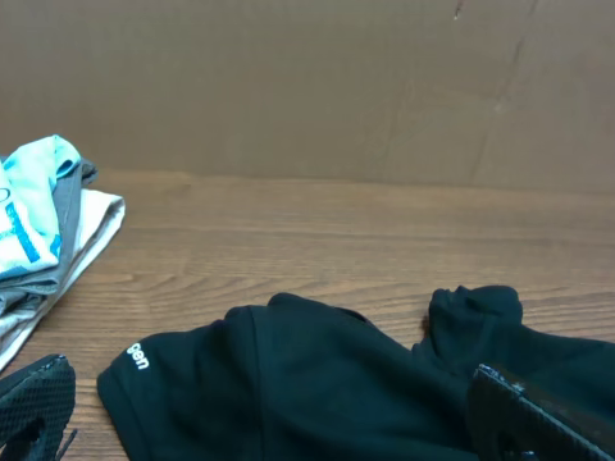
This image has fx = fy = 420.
1. Is the claw hovering to the right of the white logo seen at (135, 350)?
Options: Yes | No
Yes
2. In the photo, does the black cloth seen at (282, 384) lie right or left of the white logo seen at (135, 350)?
Options: left | right
right
3. After the gripper moves 20 centimeters in its pointing direction, are the fingertips short of the point level with the black cloth seen at (282, 384)?
Options: No | Yes
No
